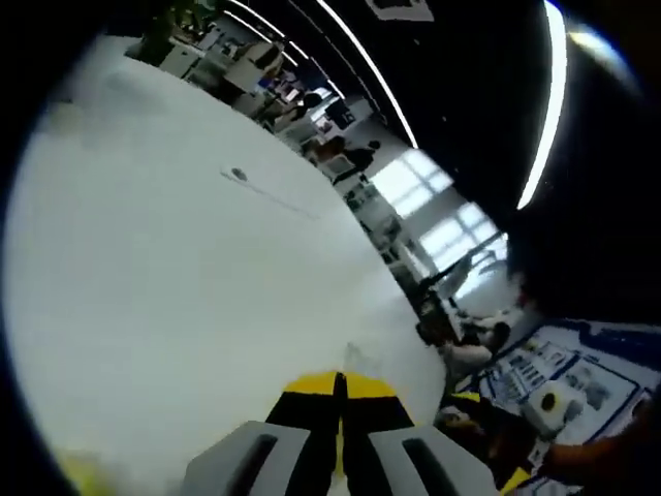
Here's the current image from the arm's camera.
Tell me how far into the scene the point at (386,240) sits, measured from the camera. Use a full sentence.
Looking through the camera, the point at (386,240) is about 4.57m away.

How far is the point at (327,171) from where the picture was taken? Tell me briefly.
The point at (327,171) sits 2.83m from the camera.

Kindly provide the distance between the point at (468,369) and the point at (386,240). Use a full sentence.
The point at (468,369) and the point at (386,240) sit about 3.53m from each other.

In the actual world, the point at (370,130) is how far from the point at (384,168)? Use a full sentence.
The real-world distance between the point at (370,130) and the point at (384,168) is approximately 1.46m.

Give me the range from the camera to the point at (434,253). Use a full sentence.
The estimated depth of the point at (434,253) from the camera is 4.18m.

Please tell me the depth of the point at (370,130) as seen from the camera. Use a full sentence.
From the look of it, the point at (370,130) is 5.18m from the camera.

